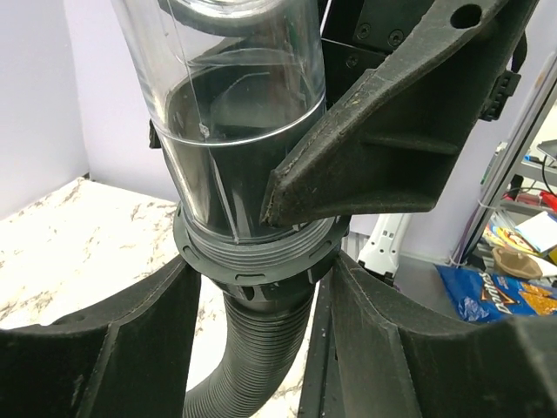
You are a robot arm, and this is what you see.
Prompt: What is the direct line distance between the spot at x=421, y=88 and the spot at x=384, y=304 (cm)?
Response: approx 6.8 centimetres

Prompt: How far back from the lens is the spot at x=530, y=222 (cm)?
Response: It's roughly 106.1 centimetres from the lens.

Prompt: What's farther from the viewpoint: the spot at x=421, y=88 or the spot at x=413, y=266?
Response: The spot at x=413, y=266, I'd say.

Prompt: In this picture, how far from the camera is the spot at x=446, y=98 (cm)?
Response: Roughly 11.6 centimetres.

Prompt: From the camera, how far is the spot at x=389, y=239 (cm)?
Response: Roughly 68.9 centimetres from the viewpoint.

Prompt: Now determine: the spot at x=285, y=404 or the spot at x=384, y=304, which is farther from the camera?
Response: The spot at x=285, y=404.

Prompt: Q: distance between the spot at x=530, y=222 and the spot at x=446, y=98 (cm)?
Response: ~119.7 centimetres

